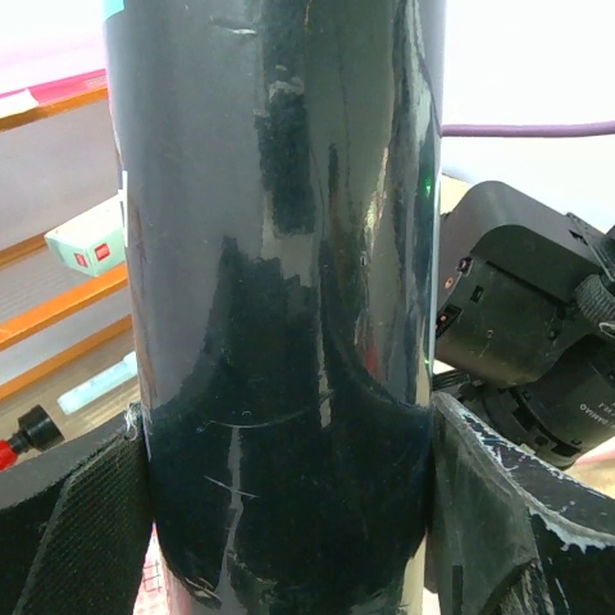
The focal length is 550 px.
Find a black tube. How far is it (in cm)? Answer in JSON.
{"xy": [277, 92], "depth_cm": 7.6}
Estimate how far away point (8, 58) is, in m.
0.485
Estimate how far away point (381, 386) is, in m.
0.096
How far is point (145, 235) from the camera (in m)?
0.090
